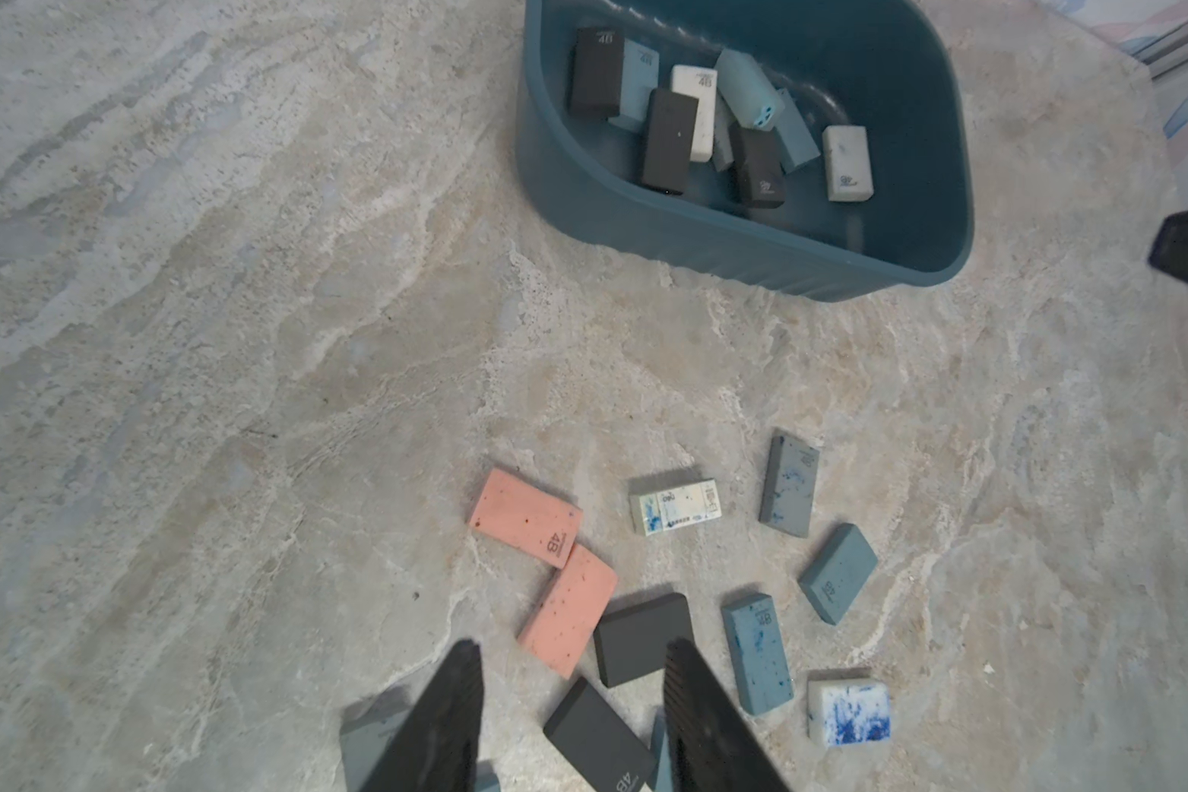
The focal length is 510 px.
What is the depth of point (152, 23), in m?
0.20
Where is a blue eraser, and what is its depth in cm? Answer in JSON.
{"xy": [751, 622], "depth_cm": 24.0}
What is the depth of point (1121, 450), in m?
0.39
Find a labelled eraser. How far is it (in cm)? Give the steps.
Position in the image: (837, 574)
Opposite edges: (813, 607), (864, 539)
Size in the image = sqrt((864 - 813)**2 + (607 - 539)**2) = 85 px
Actual size ~ 4.6 cm
Depth = focal length * actual size / size in the image = 510 * 4.6 / 85 = 27.6 cm
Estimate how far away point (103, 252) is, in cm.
18.4
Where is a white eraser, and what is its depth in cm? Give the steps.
Position in the image: (847, 156)
Opposite edges: (843, 126), (851, 200)
Size in the image = sqrt((851 - 843)**2 + (200 - 126)**2) = 74 px
Actual size ~ 4.7 cm
Depth = focal length * actual size / size in the image = 510 * 4.7 / 74 = 32.4 cm
